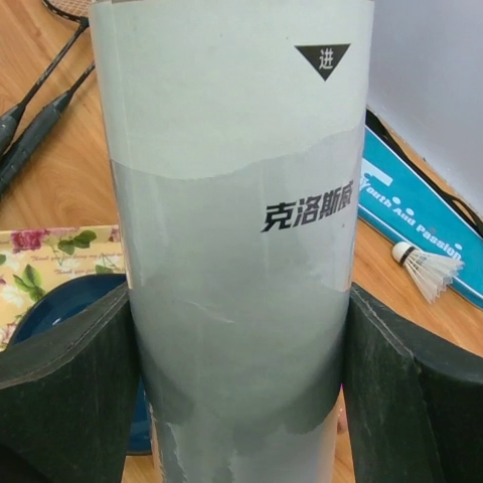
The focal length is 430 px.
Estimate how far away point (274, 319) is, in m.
0.096
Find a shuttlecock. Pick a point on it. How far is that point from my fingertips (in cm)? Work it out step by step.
Where the fingertips would meet: at (221, 291), depth ≈ 14.9 cm
Shuttlecock: at (431, 267), depth ≈ 52.3 cm
Ahead = object depth - fingertip depth = 52.3 - 14.9 = 37.4 cm
Right of the fingertips ≈ 24.0 cm
Down from the fingertips ≈ 1.6 cm
Total distance = sqrt(ahead^2 + right^2 + down^2) = sqrt(37.4^2 + 24.0^2 + 1.6^2) = 44.5 cm
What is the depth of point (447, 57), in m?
0.650
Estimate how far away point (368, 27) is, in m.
0.082
